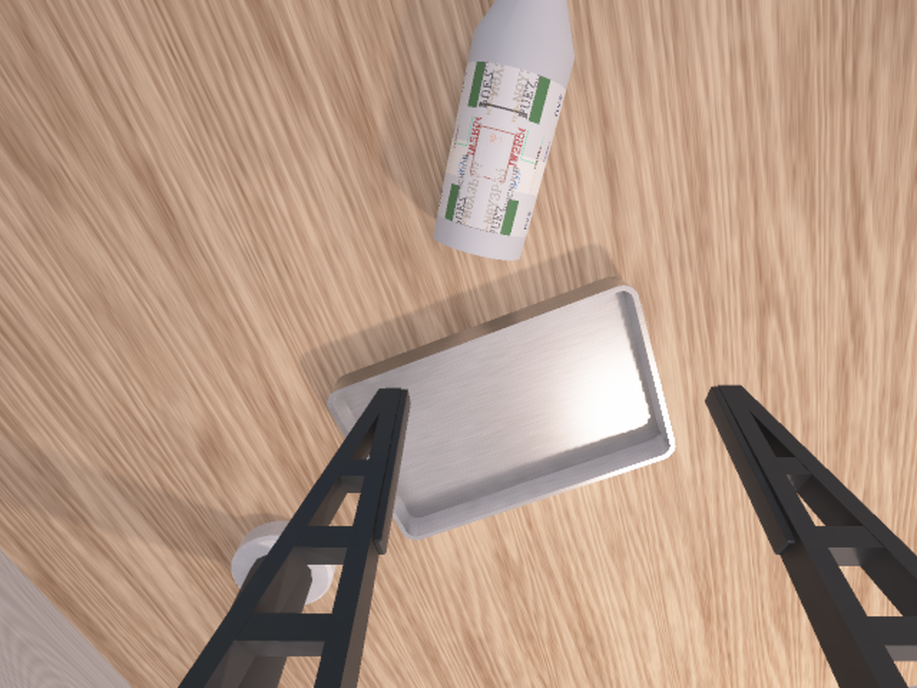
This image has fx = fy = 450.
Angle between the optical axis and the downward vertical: 22 degrees
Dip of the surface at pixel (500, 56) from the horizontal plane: 27 degrees
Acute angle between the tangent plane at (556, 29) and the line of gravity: 51 degrees
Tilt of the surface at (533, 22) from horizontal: 27 degrees
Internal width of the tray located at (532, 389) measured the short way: 15.0 cm
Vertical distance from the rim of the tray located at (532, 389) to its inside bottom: 2.2 cm
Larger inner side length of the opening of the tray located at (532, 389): 23.4 cm
